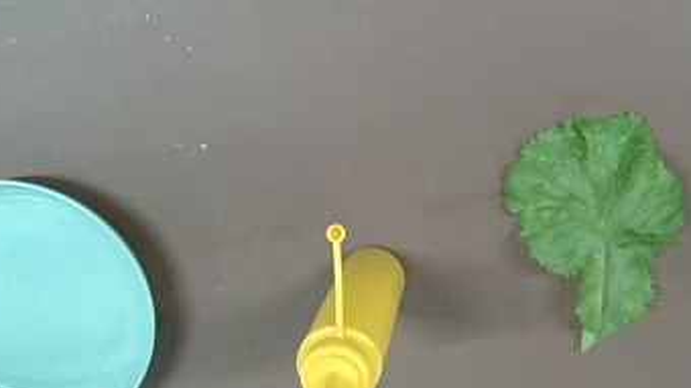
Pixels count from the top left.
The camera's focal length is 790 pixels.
Suppose a toss meant for the yellow squeeze bottle at [344, 348] hit the leaf instead. Did it go wide to the left or right of the target, as seen by the camera? Format: JSON
=> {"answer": "right"}
Suppose the yellow squeeze bottle at [344, 348] gets packed so it sits right over the leaf. In the photo, does the yellow squeeze bottle at [344, 348] move right or left? Format: JSON
=> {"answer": "right"}
If a robot cleared objects in order of distance from the camera, farthest first, would the leaf be cleared before the yellow squeeze bottle at [344, 348]? Format: JSON
=> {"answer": "yes"}
If the image is covered over from the bottom upward, is the leaf hidden before the yellow squeeze bottle at [344, 348]? Format: JSON
=> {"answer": "no"}
